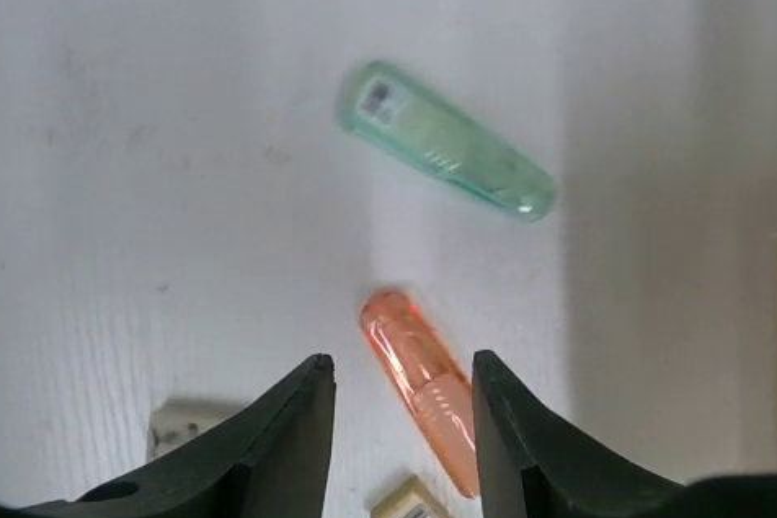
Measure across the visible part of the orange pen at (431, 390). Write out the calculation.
Actual span: about 2.5 cm
Edge pixels: (405, 407), (461, 373)
Span in the image = sqrt((461 - 405)^2 + (407 - 373)^2) = 66 px
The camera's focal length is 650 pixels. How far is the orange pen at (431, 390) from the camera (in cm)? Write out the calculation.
Depth = focal length * actual span / span in the image = 650 * 2.5 / 66 = 24.6 cm
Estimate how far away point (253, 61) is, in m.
0.23
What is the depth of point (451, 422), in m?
0.24
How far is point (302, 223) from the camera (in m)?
0.24
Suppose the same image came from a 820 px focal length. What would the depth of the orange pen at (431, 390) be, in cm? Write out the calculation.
Depth = focal length * actual span / span in the image = 820 * 2.5 / 66 = 31.1 cm
